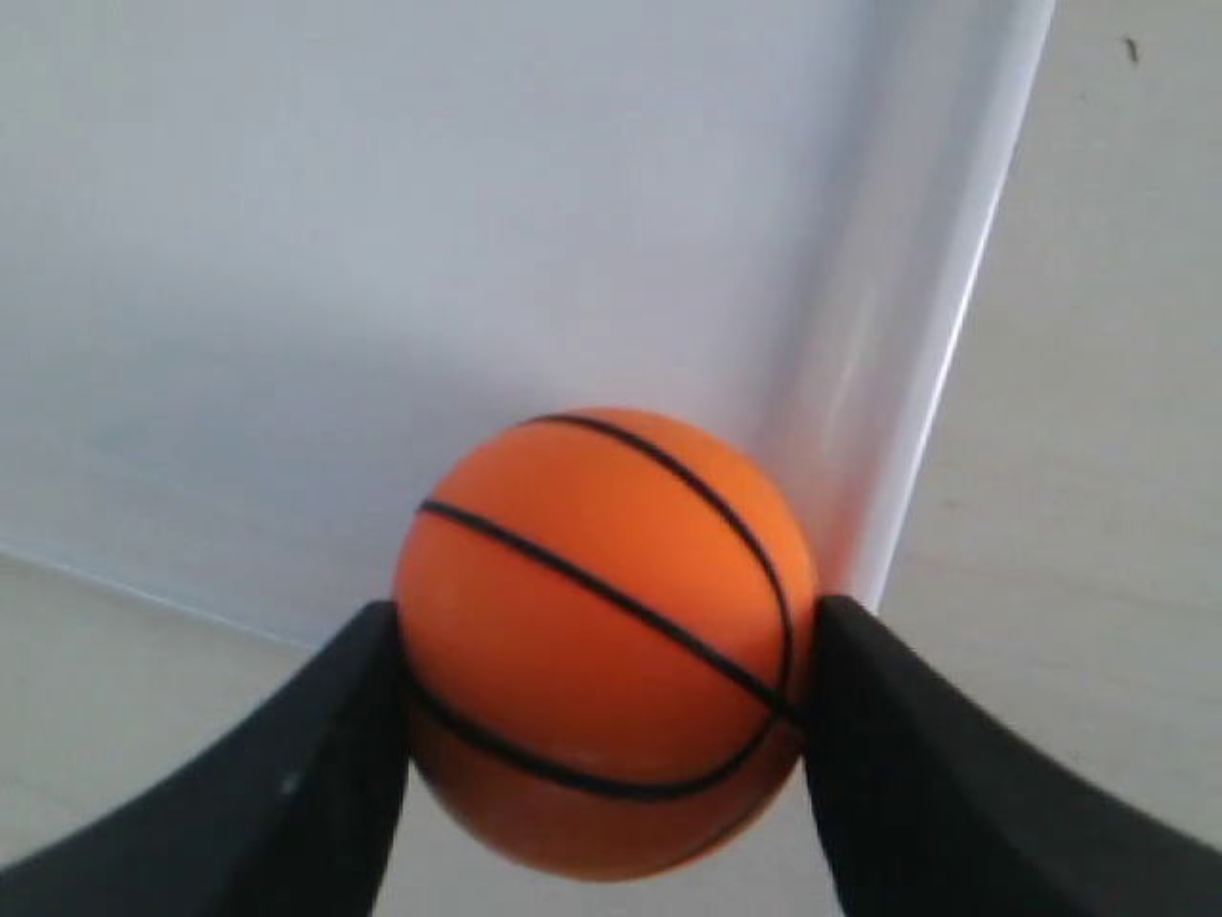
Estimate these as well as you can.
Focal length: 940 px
Between the white tray at pixel (319, 239) and the orange ball at pixel (604, 577), what's closest to the camera? -> The orange ball
need width of the orange ball at pixel (604, 577) -> 1.8 inches
